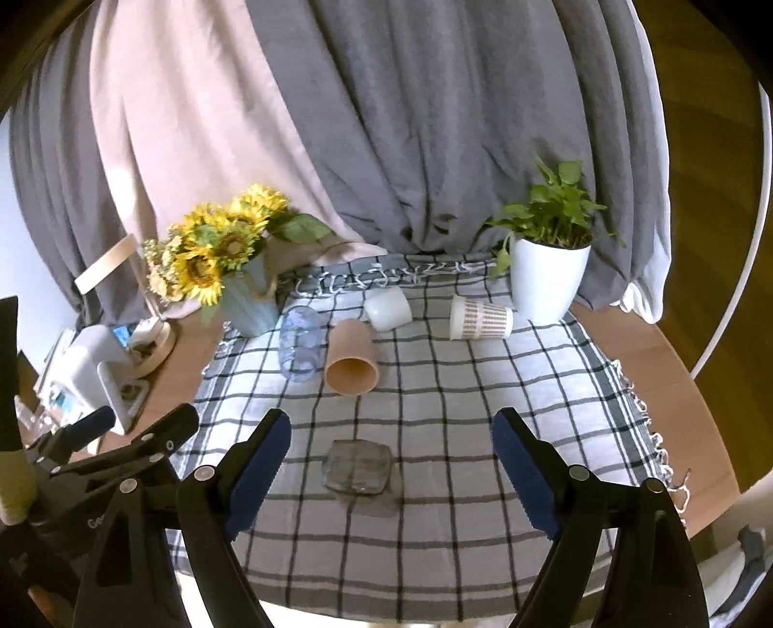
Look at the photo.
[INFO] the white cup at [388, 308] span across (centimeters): 7.0
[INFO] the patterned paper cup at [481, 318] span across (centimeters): 5.9
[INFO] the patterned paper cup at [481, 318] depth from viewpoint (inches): 16.8
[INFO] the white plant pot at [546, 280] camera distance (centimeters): 40.7
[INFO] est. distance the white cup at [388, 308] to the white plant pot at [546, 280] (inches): 10.1
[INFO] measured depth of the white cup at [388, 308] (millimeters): 475
